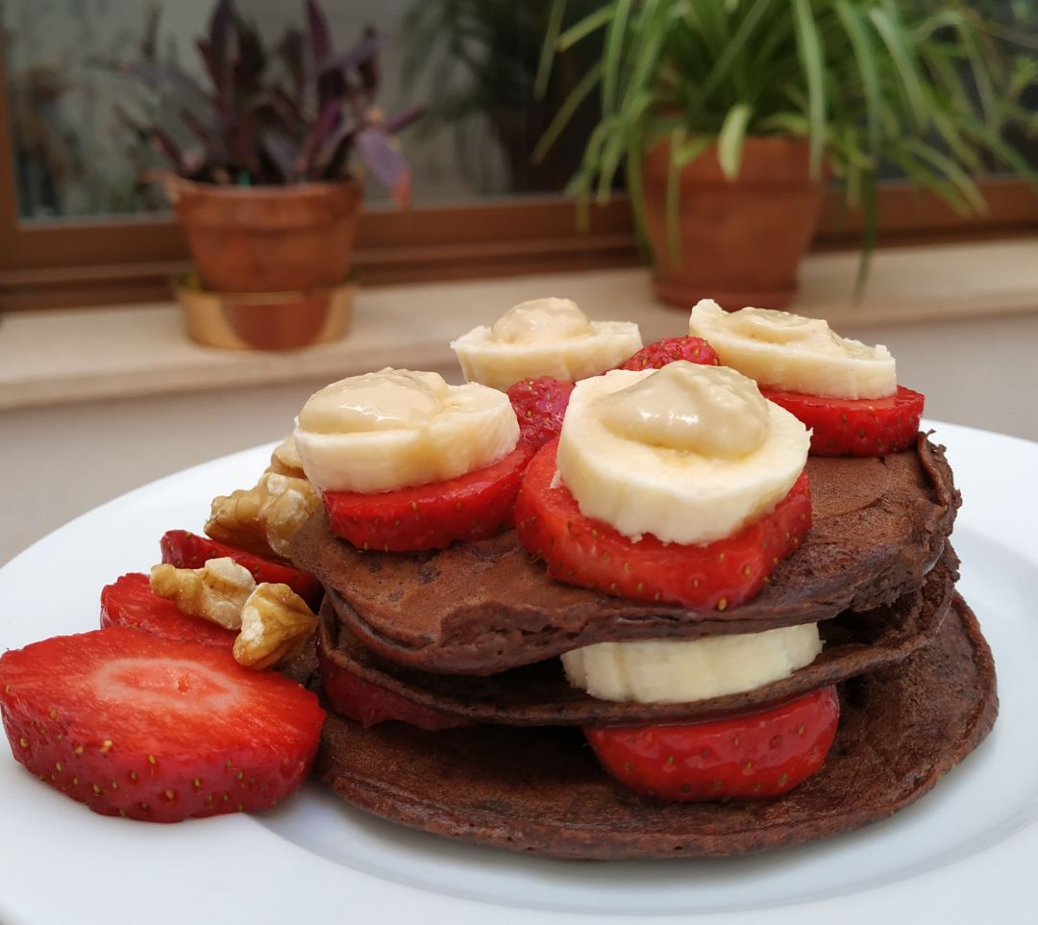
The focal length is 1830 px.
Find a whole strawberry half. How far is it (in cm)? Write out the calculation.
Pixel: (724, 752)
Opposite edges: (604, 766), (835, 733)
Span in the image = √((835 - 604)² + (766 - 733)²) = 233 px
Actual span ≈ 3.4 cm
Distance = focal length · actual span / span in the image = 1830 · 3.4 / 233 = 26.7 cm
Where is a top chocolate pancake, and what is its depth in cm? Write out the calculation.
Pixel: (557, 615)
Opposite edges: (339, 615), (951, 522)
Span in the image = √((951 - 339)² + (615 - 522)²) = 619 px
Actual span ≈ 9.0 cm
Distance = focal length · actual span / span in the image = 1830 · 9.0 / 619 = 26.6 cm
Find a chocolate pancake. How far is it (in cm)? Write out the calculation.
Pixel: (633, 825)
Opposite edges: (348, 799), (986, 732)
Span in the image = √((986 - 348)² + (799 - 732)²) = 642 px
Actual span ≈ 9.5 cm
Distance = focal length · actual span / span in the image = 1830 · 9.5 / 642 = 27.1 cm
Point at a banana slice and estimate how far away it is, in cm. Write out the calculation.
Pixel: (691, 664)
Opposite edges: (567, 677), (820, 650)
Span in the image = √((820 - 567)² + (677 - 650)²) = 254 px
Actual span ≈ 3.7 cm
Distance = focal length · actual span / span in the image = 1830 · 3.7 / 254 = 26.7 cm
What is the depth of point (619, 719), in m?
0.264
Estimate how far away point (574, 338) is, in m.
0.324
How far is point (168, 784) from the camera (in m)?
0.252
